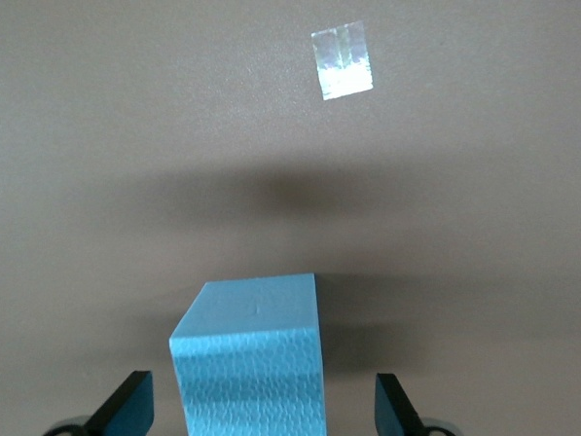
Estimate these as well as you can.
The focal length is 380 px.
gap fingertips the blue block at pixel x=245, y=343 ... 3 centimetres
